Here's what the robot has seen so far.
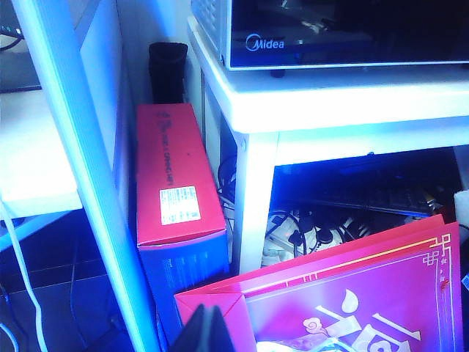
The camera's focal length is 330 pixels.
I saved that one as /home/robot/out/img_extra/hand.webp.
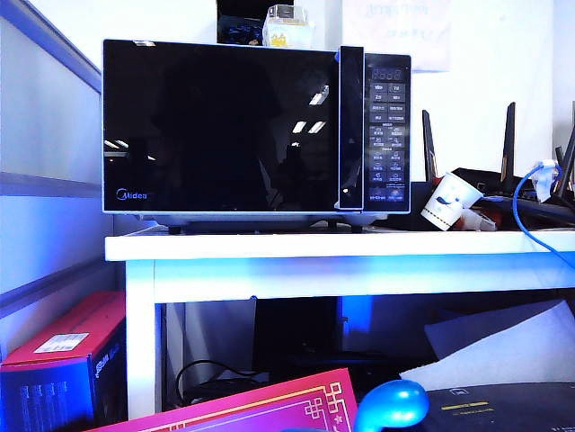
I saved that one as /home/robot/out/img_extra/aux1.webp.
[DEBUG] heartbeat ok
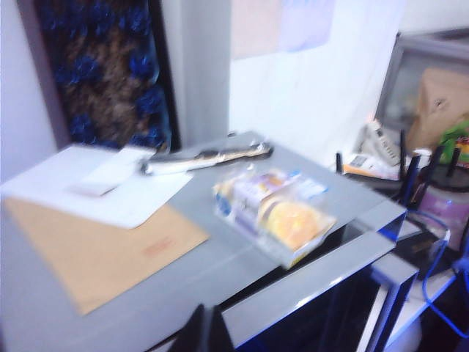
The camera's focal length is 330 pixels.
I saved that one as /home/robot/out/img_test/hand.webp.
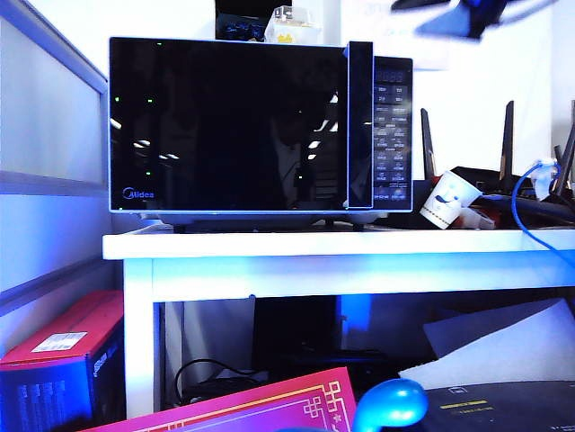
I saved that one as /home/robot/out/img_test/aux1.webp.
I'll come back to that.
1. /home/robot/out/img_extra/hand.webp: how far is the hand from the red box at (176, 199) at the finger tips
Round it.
37 centimeters
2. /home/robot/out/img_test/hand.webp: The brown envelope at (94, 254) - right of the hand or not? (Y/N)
N
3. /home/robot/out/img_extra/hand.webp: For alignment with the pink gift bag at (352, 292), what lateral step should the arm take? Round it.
right by 17 centimeters
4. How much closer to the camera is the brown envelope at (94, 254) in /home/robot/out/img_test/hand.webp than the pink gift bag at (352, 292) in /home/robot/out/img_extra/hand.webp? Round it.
13 centimeters
